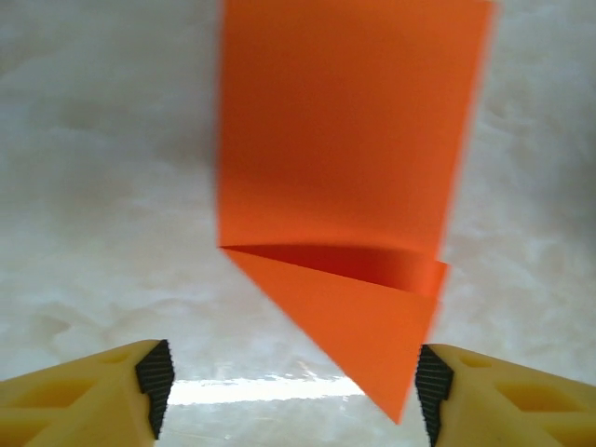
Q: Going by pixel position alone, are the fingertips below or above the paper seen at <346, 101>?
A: The fingertips appear below the paper seen at <346, 101> in the photo.
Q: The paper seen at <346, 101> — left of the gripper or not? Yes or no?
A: No.
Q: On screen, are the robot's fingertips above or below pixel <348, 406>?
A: In the image, the robot's fingertips are above pixel <348, 406>.
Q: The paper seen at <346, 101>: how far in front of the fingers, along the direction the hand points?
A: I'd say 0.104 meters.
